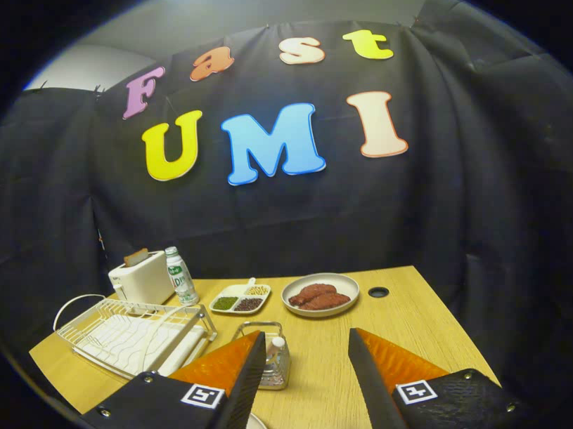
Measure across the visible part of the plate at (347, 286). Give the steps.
Real size ≈ 20.1 cm
Opposite edges: (281, 295), (358, 295)
Size in pixels = 358 − 281 = 77 px
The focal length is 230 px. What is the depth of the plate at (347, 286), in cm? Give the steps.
Distance = focal length × real size / size in pixels = 230 × 20.1 / 77 = 60.0 cm
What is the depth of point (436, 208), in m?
0.705
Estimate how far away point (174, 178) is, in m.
0.764
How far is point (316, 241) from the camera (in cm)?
79.4
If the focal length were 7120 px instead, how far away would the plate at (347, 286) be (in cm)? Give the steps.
Distance = focal length × real size / size in pixels = 7120 × 20.1 / 77 = 1858.6 cm
